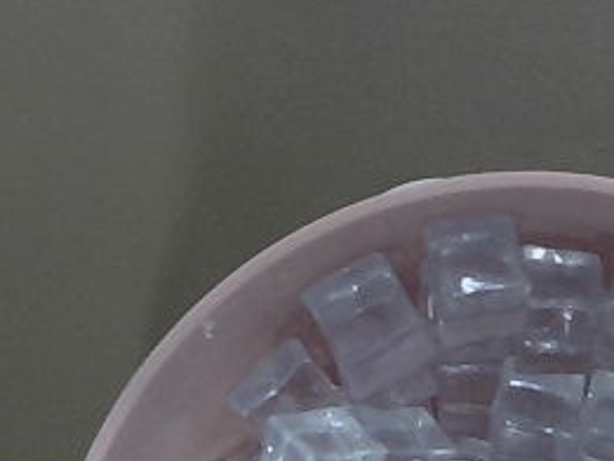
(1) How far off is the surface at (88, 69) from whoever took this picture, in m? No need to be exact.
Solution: I'd say 0.36 m.
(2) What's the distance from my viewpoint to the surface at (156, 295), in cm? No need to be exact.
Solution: The depth is 35 cm.
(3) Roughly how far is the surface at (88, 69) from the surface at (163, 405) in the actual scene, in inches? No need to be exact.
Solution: Straight line: 6 in.
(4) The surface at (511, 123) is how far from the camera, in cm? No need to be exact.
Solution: 33 cm.
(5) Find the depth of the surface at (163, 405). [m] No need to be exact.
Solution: I'd estimate 0.25 m.
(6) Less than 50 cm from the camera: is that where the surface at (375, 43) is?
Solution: yes
